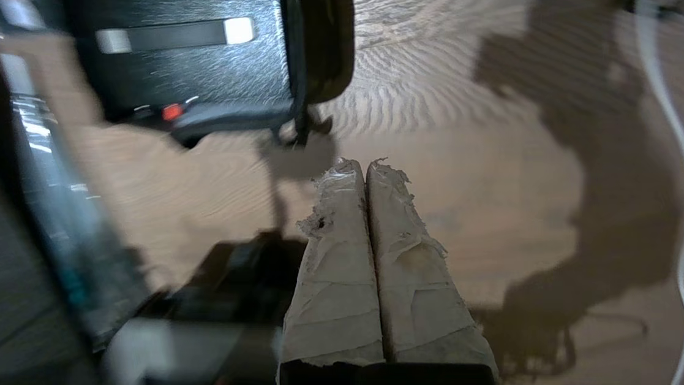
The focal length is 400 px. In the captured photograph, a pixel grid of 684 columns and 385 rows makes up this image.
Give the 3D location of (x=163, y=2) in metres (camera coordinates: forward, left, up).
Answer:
(0.452, 0.208, 0.221)

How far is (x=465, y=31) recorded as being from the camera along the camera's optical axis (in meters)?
0.538

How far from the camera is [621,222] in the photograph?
23.49 inches

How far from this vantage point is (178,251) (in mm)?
810

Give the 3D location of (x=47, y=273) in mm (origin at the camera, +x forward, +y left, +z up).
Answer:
(781, 605, -166)

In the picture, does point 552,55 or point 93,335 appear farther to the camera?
point 93,335

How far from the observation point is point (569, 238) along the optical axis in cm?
62.4

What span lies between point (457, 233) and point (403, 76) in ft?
0.888

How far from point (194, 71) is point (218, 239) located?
15.22 inches

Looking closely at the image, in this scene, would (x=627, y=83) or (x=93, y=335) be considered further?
(x=93, y=335)

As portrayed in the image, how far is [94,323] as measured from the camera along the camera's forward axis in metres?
0.859

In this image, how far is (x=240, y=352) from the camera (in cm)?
50.2

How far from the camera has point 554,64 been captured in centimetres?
53.0

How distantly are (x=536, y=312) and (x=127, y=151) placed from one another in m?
0.802

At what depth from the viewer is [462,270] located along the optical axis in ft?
2.261

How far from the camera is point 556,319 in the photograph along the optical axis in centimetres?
69.7

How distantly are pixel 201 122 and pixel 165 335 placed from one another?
0.297 m

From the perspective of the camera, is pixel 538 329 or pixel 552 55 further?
pixel 538 329

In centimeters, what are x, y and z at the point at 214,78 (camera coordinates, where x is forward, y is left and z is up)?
(47.7, 15.6, 13.8)

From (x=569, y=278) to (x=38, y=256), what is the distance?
3.248 feet

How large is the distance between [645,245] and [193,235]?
0.780m
